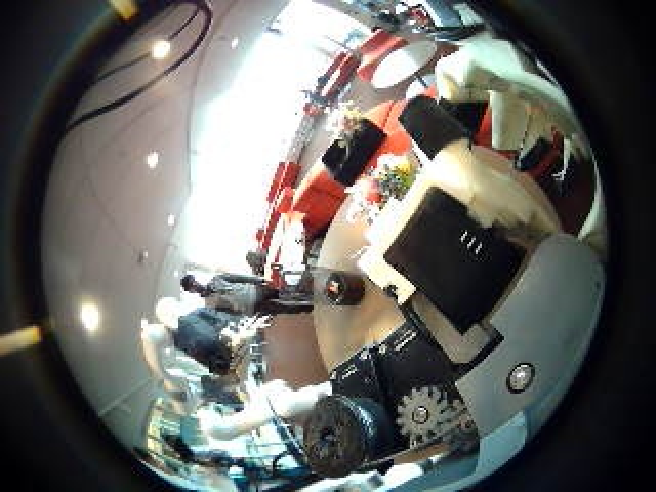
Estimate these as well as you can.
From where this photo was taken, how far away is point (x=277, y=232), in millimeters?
Approx. 3089 millimeters
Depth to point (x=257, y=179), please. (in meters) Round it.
Approx. 4.65 meters
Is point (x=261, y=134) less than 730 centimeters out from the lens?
Yep
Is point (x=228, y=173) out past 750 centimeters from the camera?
Nope
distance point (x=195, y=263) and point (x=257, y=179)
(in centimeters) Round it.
Approx. 349 centimeters
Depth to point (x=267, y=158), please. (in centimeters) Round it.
Approx. 456 centimeters
